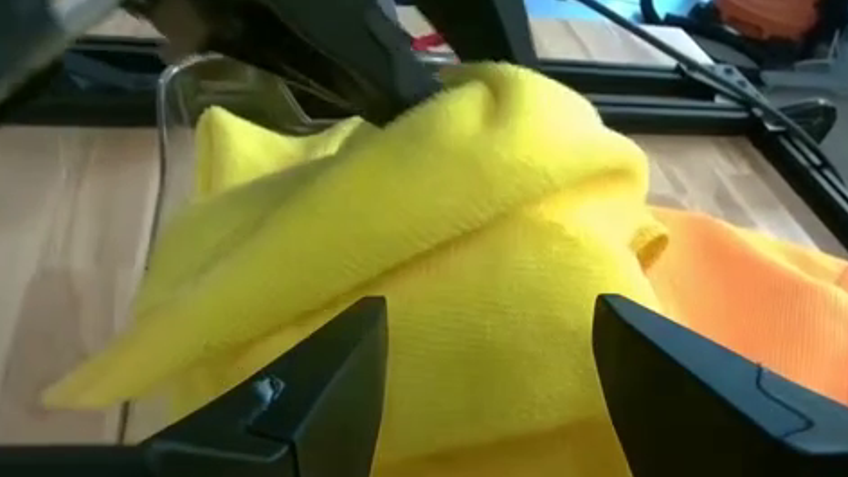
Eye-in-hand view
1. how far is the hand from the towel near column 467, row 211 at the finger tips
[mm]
23 millimeters
